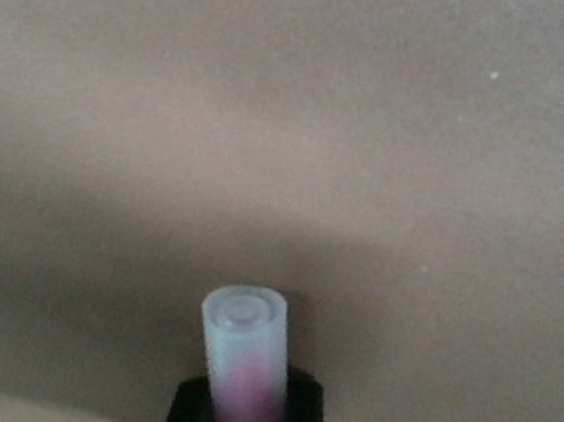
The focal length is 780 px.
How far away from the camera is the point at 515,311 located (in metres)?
0.143

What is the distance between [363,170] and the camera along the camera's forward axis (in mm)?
129

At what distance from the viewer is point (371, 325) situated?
146 millimetres

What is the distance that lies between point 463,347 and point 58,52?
9.0cm

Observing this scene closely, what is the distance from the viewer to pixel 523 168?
0.128 meters

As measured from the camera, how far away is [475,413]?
156 millimetres

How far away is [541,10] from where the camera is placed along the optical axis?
11.4 cm

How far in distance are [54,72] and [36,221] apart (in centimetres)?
2.9

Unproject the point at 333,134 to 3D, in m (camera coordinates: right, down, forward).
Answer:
(0.008, -0.013, 0.126)

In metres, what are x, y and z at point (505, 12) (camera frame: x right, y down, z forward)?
(0.034, -0.030, 0.114)

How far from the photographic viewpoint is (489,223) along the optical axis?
0.133m

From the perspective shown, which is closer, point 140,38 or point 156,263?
point 140,38

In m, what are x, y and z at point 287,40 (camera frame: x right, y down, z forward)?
(0.001, -0.026, 0.118)

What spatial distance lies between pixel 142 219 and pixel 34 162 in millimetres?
20

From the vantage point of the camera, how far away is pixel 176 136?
127 millimetres

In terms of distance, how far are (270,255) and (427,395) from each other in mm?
45

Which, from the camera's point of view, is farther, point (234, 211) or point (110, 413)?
point (110, 413)

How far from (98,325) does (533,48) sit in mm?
92

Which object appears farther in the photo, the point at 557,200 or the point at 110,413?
the point at 110,413

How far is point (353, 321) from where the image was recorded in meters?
0.146
